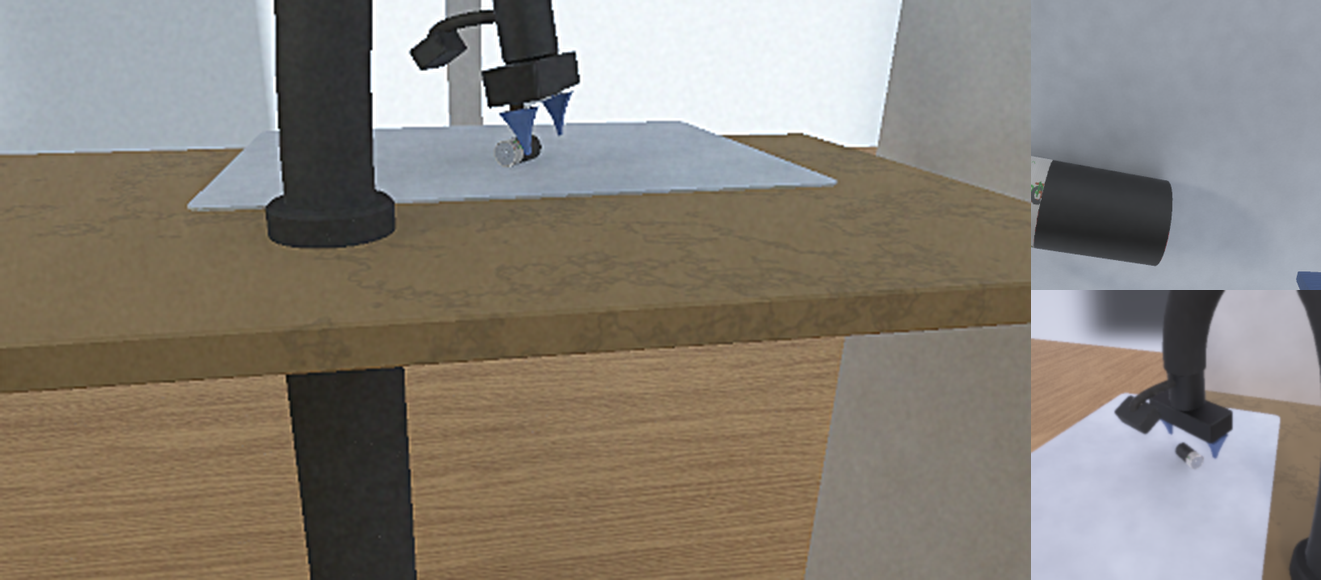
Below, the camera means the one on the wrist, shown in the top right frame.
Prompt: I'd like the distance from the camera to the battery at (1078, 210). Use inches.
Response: ~4.0 inches.

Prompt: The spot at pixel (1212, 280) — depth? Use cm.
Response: ~16.0 centimeters.

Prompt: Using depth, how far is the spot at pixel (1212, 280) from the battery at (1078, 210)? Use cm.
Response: ~8.1 centimeters.

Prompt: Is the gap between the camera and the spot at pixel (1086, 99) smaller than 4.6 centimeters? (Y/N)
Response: N.

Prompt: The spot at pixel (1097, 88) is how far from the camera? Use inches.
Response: ~4.1 inches.

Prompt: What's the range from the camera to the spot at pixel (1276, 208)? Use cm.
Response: ~13.8 centimeters.

